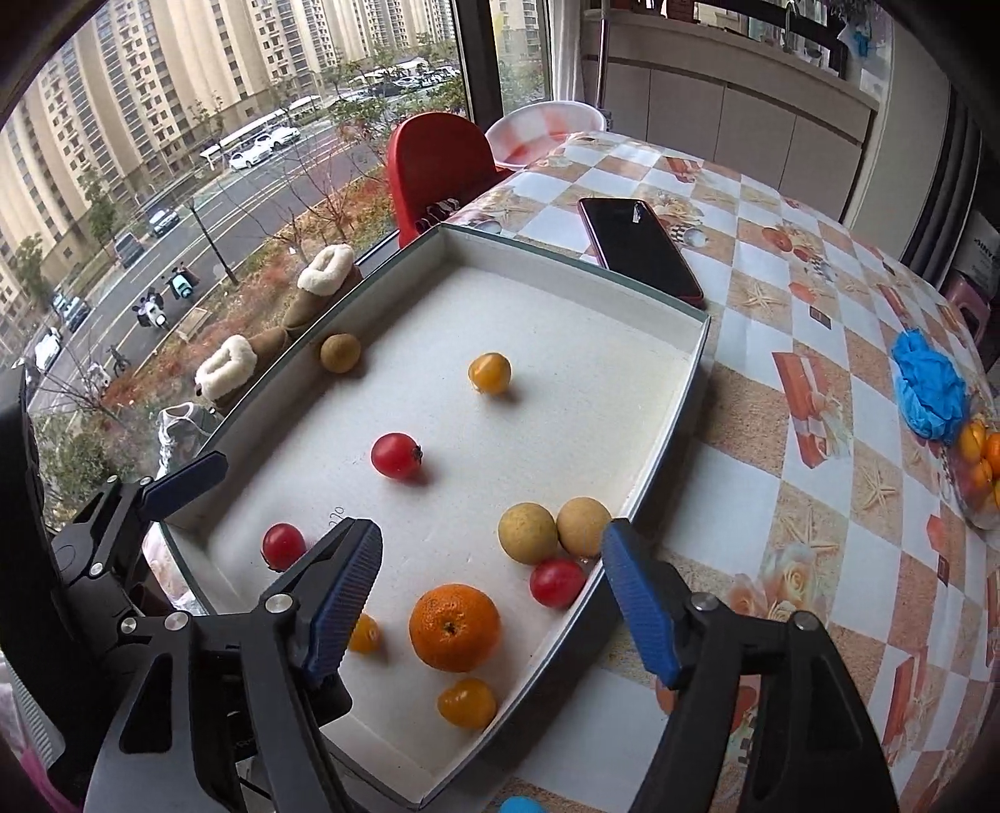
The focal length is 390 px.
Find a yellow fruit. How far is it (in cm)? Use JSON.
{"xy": [525, 529], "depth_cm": 15.2}
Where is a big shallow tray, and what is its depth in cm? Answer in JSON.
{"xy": [605, 354], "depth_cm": 22.7}
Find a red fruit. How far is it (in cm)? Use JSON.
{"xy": [557, 583], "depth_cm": 14.7}
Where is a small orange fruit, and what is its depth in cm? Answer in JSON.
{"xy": [467, 704], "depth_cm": 12.2}
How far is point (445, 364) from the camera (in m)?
0.231
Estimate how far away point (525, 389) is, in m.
0.217
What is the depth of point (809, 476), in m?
0.171
